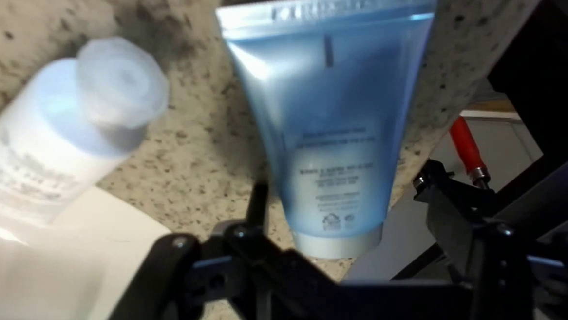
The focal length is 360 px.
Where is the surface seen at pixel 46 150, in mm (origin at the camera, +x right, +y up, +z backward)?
(-63, 2, -95)

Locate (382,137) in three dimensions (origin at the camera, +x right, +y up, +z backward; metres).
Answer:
(0.031, 0.007, -0.114)

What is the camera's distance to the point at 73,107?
0.297ft

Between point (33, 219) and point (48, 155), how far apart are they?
0.214 ft

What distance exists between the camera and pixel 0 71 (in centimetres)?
10.9

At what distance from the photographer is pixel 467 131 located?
42.5 centimetres

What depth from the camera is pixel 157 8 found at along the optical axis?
9.6 centimetres

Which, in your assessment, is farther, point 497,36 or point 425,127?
point 425,127

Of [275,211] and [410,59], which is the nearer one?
[410,59]

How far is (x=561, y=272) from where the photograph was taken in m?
0.112

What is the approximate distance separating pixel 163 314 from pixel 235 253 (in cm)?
3.0

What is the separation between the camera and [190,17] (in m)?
0.098

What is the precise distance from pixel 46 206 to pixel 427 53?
0.137m

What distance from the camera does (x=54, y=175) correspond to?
10.4 centimetres

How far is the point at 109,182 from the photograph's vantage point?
0.157m

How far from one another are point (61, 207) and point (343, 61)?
0.113 m

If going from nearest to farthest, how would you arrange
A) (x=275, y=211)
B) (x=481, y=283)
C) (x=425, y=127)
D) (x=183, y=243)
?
(x=481, y=283), (x=183, y=243), (x=425, y=127), (x=275, y=211)

